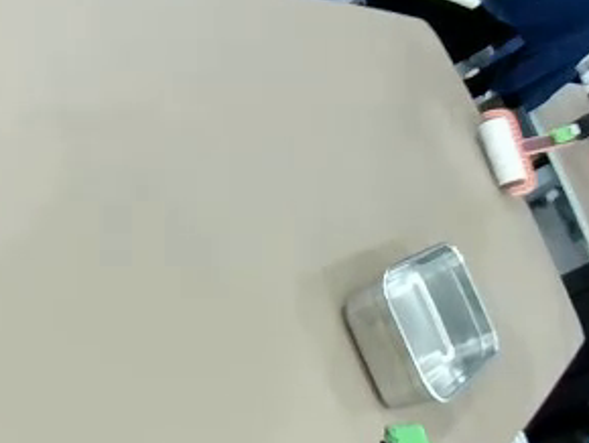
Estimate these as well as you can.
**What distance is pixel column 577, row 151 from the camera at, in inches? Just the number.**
90.6

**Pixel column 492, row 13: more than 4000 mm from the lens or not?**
No.

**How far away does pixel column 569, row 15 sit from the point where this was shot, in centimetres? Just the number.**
177.1

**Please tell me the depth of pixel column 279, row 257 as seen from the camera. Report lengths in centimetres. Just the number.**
61.9

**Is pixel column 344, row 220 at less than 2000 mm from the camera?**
Yes.

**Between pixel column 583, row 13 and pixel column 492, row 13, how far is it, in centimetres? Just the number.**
25.4

